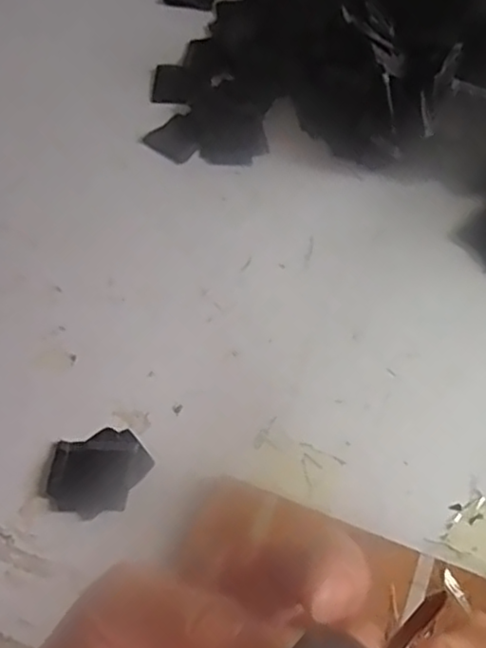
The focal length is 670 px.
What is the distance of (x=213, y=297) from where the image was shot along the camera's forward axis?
1.736 feet

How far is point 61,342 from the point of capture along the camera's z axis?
1.654 ft

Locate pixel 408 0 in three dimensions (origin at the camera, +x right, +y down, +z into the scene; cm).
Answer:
(14.6, -28.5, 58.4)

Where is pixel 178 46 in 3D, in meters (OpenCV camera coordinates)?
(-0.065, -0.287, 0.699)

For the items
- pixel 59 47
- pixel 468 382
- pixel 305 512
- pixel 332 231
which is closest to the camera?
pixel 305 512

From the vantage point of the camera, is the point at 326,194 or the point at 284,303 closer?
the point at 284,303

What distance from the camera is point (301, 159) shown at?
60.9cm

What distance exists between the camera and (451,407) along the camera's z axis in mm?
467

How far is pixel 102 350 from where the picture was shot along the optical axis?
503 millimetres

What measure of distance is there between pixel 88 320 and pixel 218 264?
11.1 cm

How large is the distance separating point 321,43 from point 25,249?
1.089 feet

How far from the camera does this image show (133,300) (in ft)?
1.731

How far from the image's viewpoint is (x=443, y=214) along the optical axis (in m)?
0.567

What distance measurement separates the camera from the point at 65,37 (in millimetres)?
696

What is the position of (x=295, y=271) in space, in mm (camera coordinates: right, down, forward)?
(43, -42, 543)

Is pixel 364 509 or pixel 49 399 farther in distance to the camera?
pixel 49 399

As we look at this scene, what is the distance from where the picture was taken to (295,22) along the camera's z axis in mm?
644

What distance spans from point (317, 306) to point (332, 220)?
0.304 feet

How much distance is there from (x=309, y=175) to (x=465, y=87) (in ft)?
0.489

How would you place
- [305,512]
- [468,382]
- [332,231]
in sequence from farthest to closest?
[332,231], [468,382], [305,512]

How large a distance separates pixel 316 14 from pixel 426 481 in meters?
0.451

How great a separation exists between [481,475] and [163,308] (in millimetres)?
261

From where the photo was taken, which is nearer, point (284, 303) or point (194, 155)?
point (284, 303)
